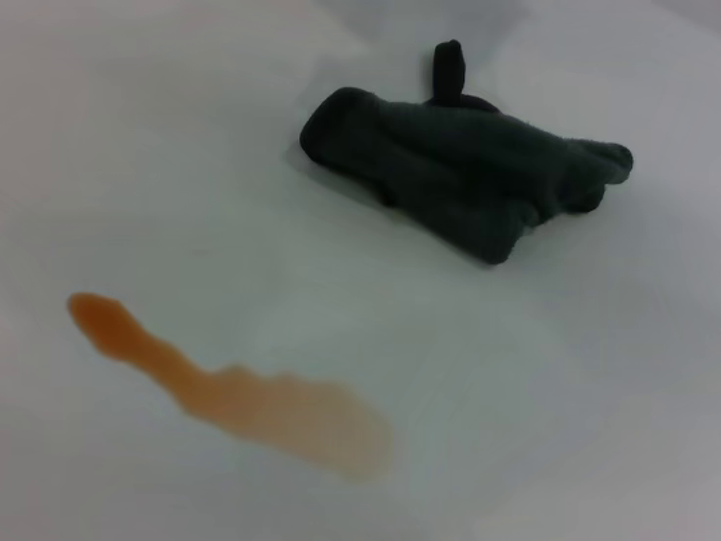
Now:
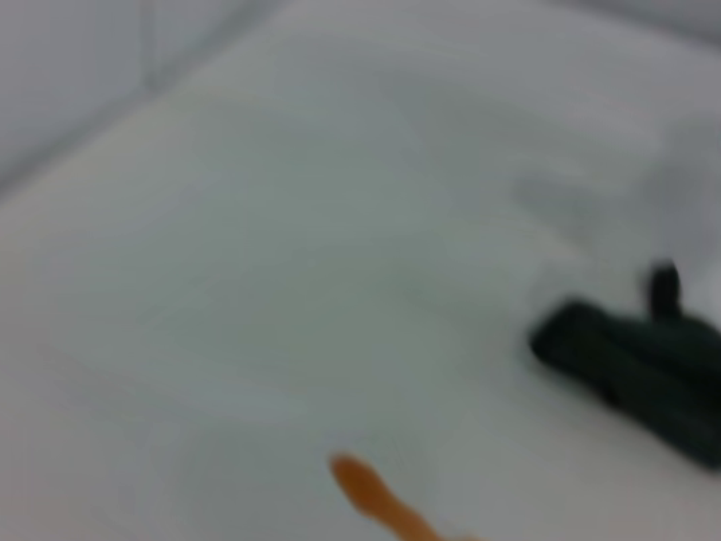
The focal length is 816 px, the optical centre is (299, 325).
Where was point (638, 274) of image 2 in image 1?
[423, 61]
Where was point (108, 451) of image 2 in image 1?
out of view
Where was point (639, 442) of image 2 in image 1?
[418, 246]
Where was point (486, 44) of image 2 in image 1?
out of view
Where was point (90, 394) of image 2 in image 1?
out of view
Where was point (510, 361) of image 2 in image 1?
[283, 169]
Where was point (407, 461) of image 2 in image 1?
[164, 293]
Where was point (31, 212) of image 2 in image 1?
out of view
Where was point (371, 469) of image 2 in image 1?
[120, 306]
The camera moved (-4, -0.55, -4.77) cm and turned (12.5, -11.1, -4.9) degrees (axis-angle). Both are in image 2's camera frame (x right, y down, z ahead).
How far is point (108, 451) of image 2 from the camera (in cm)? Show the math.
Match in image 1: out of view, so can't triangulate
Depth by eye ~ 34.4 cm
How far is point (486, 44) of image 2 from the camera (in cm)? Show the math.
Match in image 1: out of view, so can't triangulate
Depth by eye ~ 71.6 cm
